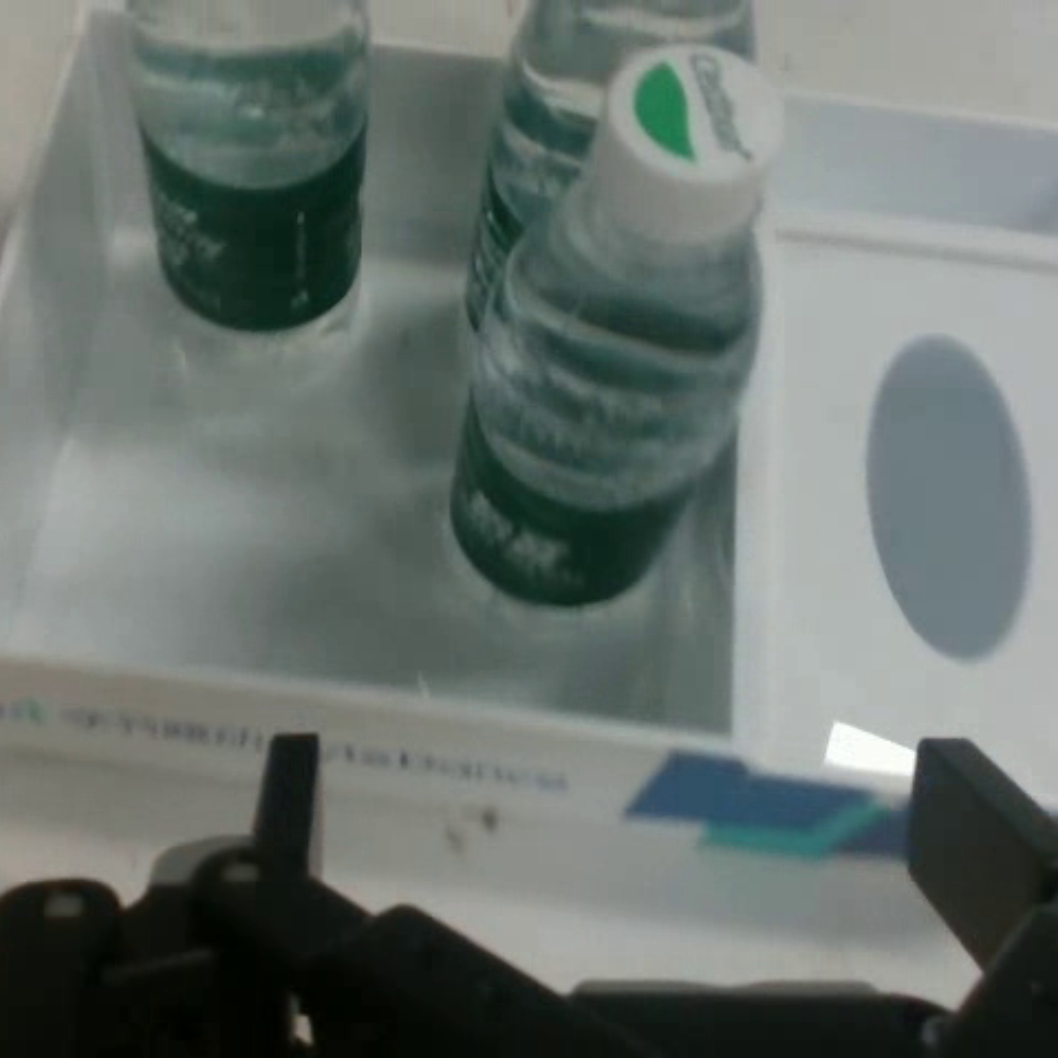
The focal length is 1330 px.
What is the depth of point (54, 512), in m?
0.392
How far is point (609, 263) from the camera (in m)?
0.245
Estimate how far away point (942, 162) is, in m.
0.388
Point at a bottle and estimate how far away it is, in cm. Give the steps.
Position in the image: (620, 336)
Edge pixels: (497, 292), (753, 361)
Size in pixels = sqrt((753 - 497)^2 + (361 - 292)^2) = 265 px
True size ≈ 5.3 cm
Depth = focal length * true size / size in pixels = 1330 * 5.3 / 265 = 26.6 cm
